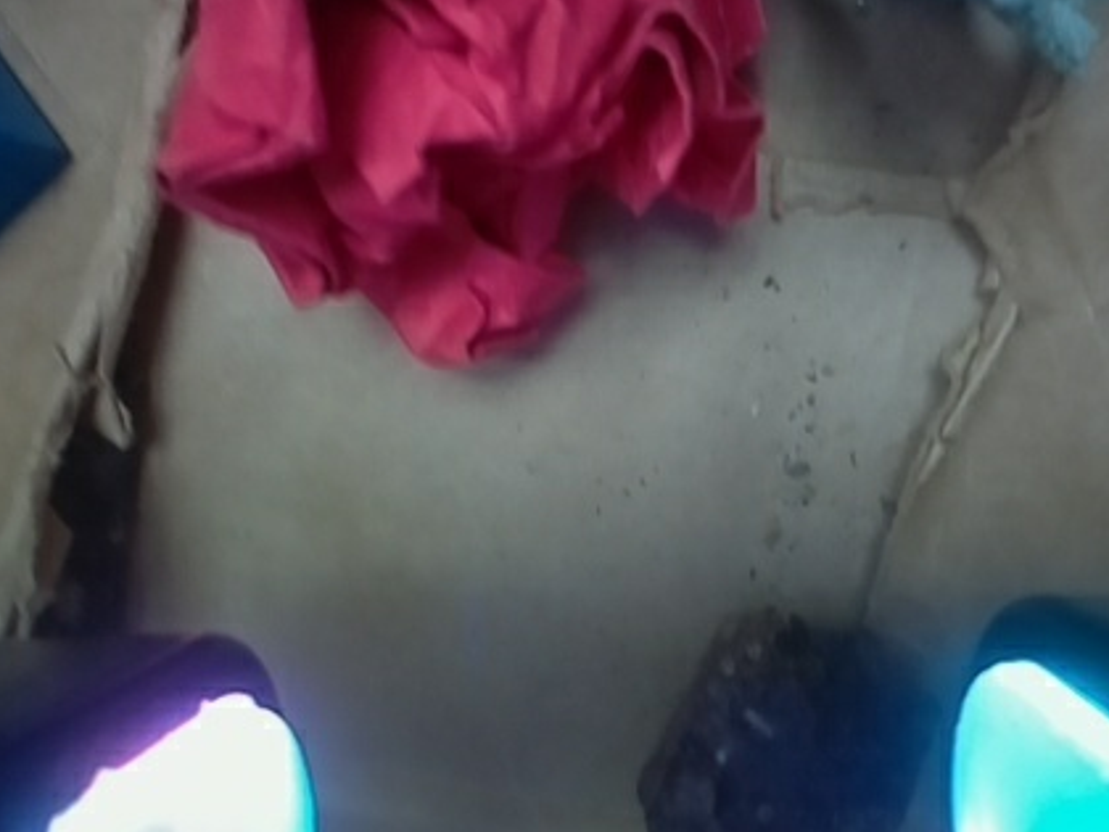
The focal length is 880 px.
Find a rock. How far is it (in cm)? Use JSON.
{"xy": [788, 791], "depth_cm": 9.7}
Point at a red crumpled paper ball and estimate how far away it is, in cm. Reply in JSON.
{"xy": [479, 67], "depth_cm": 6.9}
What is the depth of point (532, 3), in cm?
7.1
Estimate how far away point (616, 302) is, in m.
0.119
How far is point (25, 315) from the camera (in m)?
0.121
